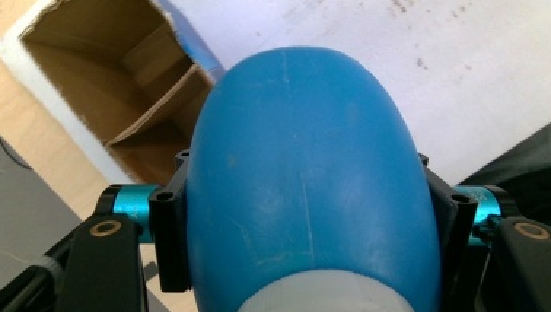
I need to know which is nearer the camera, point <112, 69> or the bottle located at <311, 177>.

bottle located at <311, 177>

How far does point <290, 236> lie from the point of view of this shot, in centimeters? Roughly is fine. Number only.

7

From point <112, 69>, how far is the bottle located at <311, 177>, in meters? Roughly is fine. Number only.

0.35

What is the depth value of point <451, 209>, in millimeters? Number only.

80

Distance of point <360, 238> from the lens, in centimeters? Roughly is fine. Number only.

7

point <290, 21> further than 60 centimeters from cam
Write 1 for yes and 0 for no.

0

